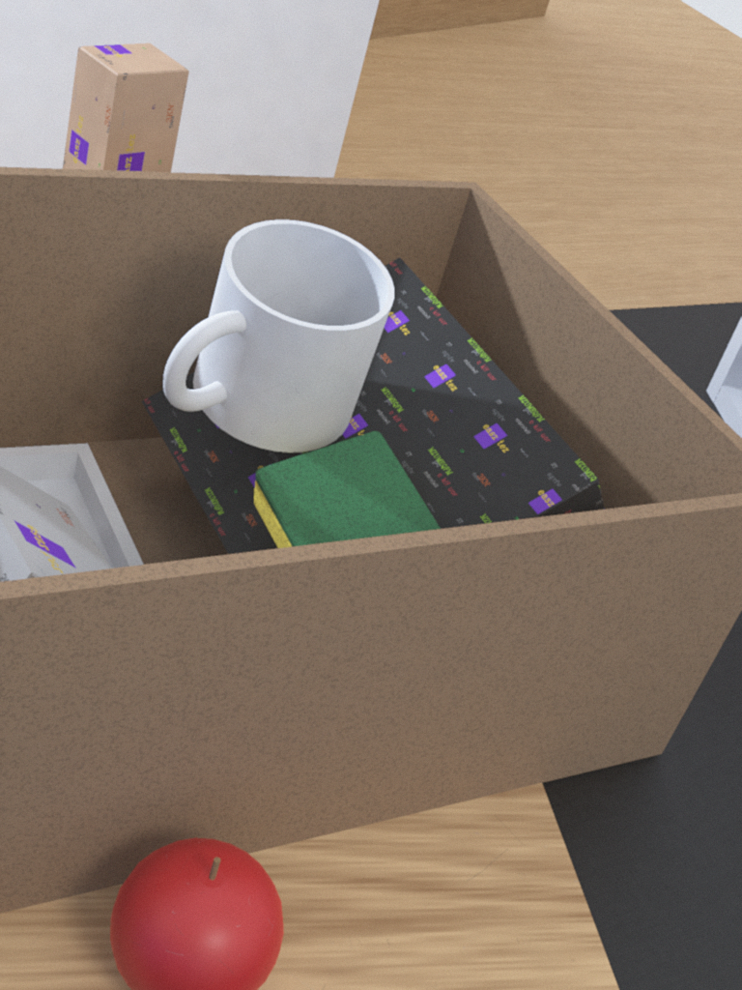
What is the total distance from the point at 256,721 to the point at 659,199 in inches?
148.35

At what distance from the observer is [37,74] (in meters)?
2.103

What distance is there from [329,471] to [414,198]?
0.227m

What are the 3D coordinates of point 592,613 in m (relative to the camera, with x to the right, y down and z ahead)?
(0.096, 0.051, 0.586)

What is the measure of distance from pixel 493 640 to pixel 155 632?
15.9 centimetres

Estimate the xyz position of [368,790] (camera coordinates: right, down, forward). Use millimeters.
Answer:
(-1, 130, 595)

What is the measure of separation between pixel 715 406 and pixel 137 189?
1.683ft

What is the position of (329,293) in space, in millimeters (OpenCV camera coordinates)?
(-20, -100, 672)

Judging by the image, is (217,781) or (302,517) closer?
(217,781)

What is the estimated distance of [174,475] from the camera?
0.779m

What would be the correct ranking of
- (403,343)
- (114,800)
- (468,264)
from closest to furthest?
(114,800) → (403,343) → (468,264)

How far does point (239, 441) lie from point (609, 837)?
0.267m

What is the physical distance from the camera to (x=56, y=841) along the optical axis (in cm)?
51.8

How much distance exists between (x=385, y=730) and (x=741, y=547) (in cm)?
18.1

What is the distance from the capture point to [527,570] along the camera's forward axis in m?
0.544

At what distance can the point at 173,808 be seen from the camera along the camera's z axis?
539 mm

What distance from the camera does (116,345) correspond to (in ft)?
2.455

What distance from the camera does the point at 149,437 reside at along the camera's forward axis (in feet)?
2.627

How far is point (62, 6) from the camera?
80.88 inches

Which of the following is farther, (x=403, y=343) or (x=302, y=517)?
(x=403, y=343)

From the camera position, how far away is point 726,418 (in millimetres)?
1008

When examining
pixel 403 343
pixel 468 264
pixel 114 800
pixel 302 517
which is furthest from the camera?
pixel 468 264
